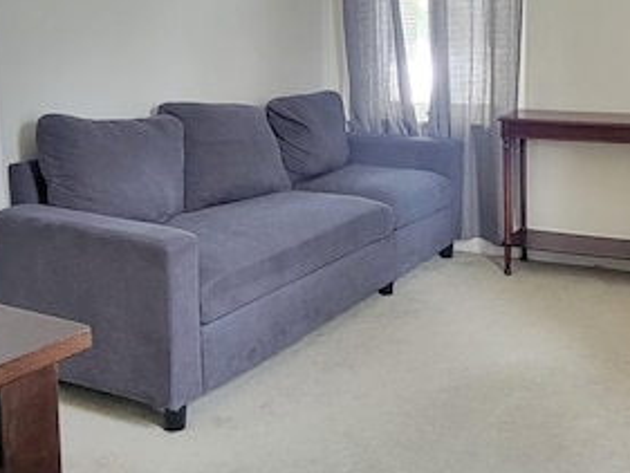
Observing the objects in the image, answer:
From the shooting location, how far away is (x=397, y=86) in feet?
13.5

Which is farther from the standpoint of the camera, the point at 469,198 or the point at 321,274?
the point at 469,198

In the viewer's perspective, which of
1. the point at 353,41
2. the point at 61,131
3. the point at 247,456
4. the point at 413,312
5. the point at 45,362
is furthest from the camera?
the point at 353,41

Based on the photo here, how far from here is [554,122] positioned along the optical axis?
357 centimetres

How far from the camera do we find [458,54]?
12.8 ft

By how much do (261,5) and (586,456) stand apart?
257cm

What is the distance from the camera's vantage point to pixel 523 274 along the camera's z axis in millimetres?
3901

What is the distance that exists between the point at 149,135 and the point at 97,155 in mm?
260

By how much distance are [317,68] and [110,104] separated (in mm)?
1405

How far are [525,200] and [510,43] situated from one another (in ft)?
2.65

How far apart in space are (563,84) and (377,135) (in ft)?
3.15

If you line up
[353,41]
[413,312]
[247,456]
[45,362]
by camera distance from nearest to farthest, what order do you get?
[45,362], [247,456], [413,312], [353,41]

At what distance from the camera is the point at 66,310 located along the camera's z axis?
2.75 meters

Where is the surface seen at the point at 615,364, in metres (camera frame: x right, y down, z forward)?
(1.07, 0.46, 2.88)

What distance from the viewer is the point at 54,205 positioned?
2927 millimetres

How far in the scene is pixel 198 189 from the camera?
3332mm

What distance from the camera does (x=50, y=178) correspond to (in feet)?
9.59

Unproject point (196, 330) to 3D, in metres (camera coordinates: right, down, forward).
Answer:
(-0.34, 0.27, 2.58)

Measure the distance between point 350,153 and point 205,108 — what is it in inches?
36.8

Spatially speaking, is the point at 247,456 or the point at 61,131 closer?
the point at 247,456

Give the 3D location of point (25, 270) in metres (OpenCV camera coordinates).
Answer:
(-0.91, 0.09, 2.82)

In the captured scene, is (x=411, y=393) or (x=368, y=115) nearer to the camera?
(x=411, y=393)

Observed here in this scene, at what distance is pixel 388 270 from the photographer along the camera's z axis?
11.5 feet
